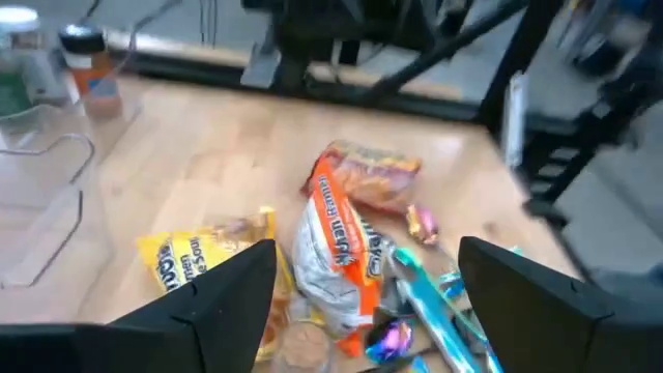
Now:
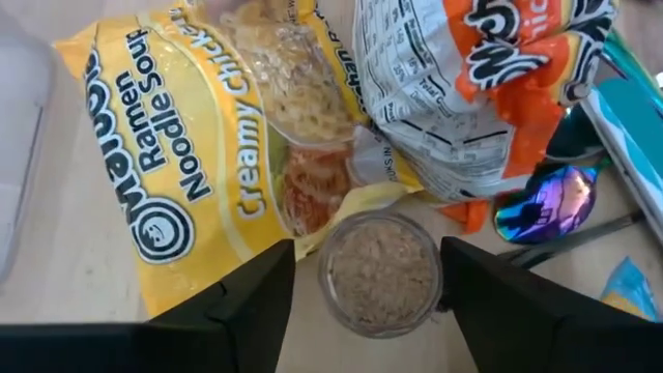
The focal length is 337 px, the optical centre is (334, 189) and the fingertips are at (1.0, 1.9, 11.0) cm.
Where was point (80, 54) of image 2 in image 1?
[155, 245]
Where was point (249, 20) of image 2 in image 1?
[243, 239]
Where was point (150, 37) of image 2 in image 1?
[202, 241]
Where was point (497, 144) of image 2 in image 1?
[353, 295]
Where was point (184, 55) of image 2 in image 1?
[216, 250]
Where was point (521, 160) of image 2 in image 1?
[365, 304]
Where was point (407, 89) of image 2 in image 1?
[314, 268]
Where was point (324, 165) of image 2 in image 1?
[275, 307]
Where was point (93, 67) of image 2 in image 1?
[167, 251]
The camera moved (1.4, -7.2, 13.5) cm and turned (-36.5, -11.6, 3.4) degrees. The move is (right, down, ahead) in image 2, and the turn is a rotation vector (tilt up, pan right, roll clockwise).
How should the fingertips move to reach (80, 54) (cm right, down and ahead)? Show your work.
In image 1: (155, 245)
Lens distortion: small
With the camera's turn undone = (155, 245) rotated by (36.5, 11.6, -3.4) degrees = (222, 30)
Shift in x = 222 - 80 = 142 px
Pixels from centre = 222 - 334 = -112 px
Depth = (focal length × move right - pixels from centre × move ahead) / shift = (337 × 1.4 - (-112) × 13.5) / 142 = (471.8 - (-1512)) / 142 = 1983.8 / 142 = 14.0 cm
Right of the camera ≈ -10.7 cm
Down from the camera ≈ -5.7 cm
Offset = (right, down, depth) - fingertips = (-10.7, -5.7, 14.0) - (1.0, 1.9, 11.0) = (-11.7, -7.6, 3.0) cm
Is that point where the fingertips would close? no
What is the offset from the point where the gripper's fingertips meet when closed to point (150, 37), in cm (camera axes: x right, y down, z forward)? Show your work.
In image 1: (202, 241)
Lens distortion: small
With the camera's turn undone = (202, 241) rotated by (36.5, 11.6, -3.4) degrees = (265, 22)
Shift in x = 265 - 150 = 115 px
Pixels from centre = 265 - 334 = -69 px
Depth = (focal length × move right - pixels from centre × move ahead) / shift = (337 × 1.4 - (-69) × 13.5) / 115 = (471.8 - (-931.5)) / 115 = 1403.3 / 115 = 12.2 cm
Right of the camera = (x - centre x) × depth / focal length = (150 - 334) × 12.2 / 337 = -6.7 cm
Down from the camera = (y - centre y) × depth / focal length = (37 - 189) × 12.2 / 337 = -5.5 cm
Offset = (right, down, depth) - fingertips = (-6.7, -5.5, 12.2) - (1.0, 1.9, 11.0) = (-7.7, -7.4, 1.2) cm
Is that point where the fingertips would close? no
